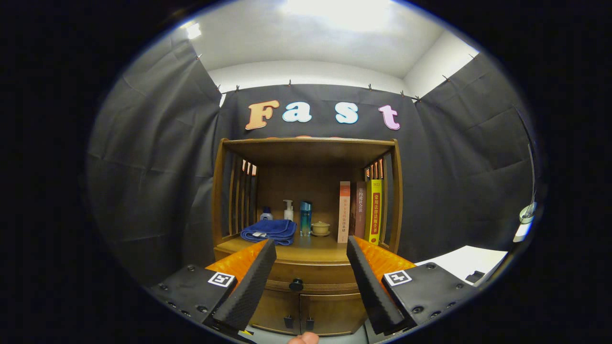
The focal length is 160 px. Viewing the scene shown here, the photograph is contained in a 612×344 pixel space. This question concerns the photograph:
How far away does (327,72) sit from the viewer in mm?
1594

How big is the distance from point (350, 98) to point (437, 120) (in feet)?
3.402

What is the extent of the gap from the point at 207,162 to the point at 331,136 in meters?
1.098

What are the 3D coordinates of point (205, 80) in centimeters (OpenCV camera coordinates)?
(-107.9, -115.3, 98.2)

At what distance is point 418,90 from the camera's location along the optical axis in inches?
56.09

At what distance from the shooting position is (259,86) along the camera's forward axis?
1.420 meters

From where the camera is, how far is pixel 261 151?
2.013ft

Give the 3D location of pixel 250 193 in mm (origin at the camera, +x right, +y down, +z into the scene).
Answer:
(-315, 90, 775)

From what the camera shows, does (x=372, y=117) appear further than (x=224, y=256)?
Yes

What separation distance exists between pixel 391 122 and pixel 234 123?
59.68 inches

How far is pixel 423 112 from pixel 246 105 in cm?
198.2

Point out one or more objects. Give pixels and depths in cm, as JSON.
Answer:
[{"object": "wooden cabinet", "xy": [306, 258], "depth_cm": 44.6}, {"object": "small lidded cup", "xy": [320, 228], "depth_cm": 72.9}, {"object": "white pump bottle", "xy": [288, 210], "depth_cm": 80.0}, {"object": "folded blue towel", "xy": [268, 231], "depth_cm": 58.7}, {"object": "small dark round knob", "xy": [296, 285], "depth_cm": 34.9}]

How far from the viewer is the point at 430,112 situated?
1258mm

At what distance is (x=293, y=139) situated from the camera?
1.668 ft

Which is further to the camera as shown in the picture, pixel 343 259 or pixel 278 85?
pixel 278 85

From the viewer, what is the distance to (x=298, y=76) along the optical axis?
1563mm

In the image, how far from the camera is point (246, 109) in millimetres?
1329

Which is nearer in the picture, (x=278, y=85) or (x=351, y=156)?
(x=351, y=156)
